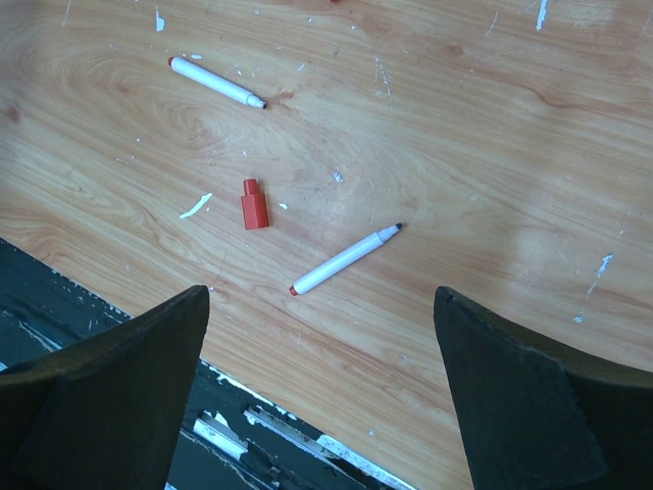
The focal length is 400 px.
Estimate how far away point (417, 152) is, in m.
0.24
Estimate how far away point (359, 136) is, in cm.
24.8
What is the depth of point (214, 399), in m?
0.31
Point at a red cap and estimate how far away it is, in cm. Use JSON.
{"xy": [255, 208], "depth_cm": 26.6}
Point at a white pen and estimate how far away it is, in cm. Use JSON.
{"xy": [378, 239], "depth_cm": 24.3}
